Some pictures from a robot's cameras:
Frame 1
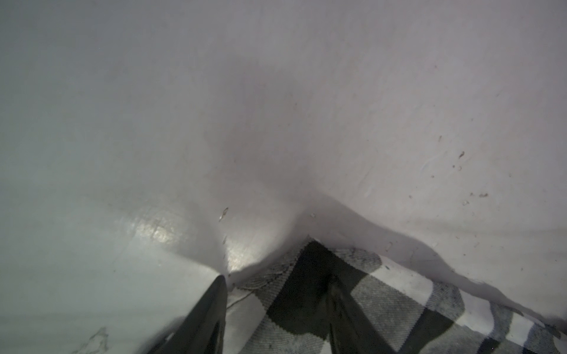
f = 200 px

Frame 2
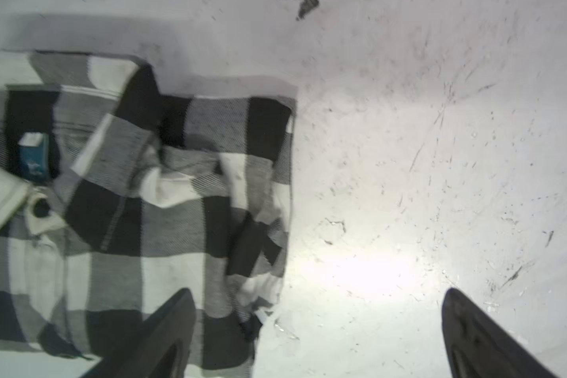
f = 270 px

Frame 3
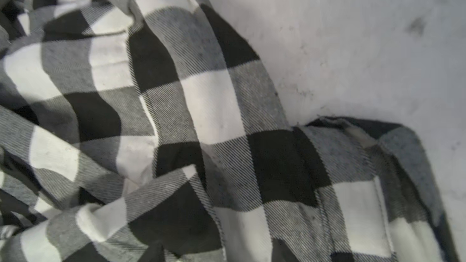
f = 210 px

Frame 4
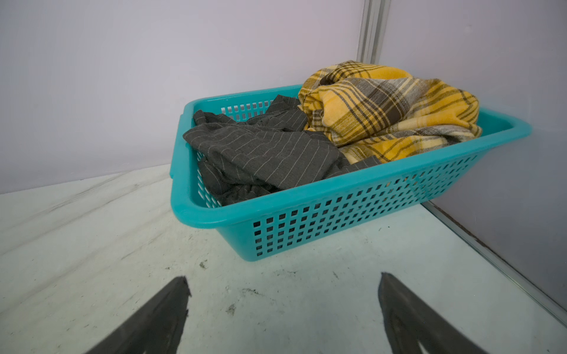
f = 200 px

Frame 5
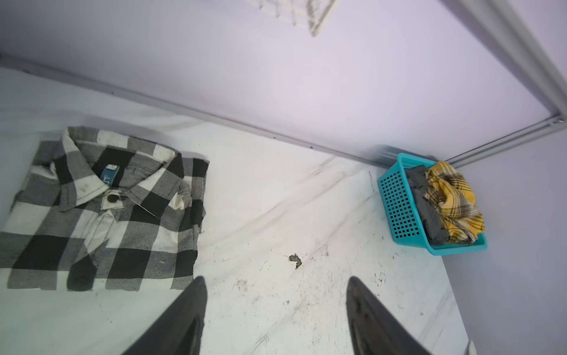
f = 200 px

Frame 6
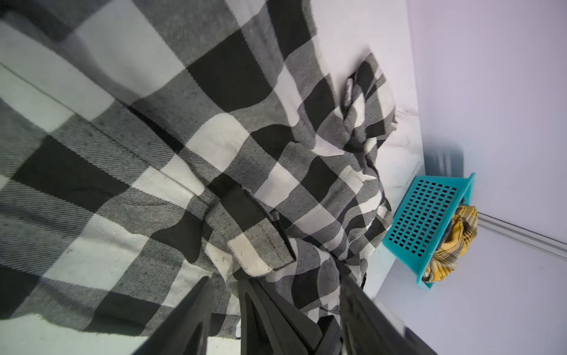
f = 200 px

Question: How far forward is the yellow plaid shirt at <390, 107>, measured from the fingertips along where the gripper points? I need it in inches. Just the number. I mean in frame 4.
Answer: 7.6

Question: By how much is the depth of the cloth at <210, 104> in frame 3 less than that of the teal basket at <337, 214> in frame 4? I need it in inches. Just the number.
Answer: 3.0

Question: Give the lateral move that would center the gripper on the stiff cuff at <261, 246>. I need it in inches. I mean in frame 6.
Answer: 0.5 left

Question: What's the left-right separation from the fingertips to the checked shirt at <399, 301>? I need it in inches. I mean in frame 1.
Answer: 2.7 right

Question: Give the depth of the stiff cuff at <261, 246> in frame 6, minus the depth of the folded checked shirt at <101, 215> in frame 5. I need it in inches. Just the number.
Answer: -4.3

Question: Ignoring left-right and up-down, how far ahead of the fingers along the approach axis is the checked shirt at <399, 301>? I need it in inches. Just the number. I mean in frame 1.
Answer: 0.4

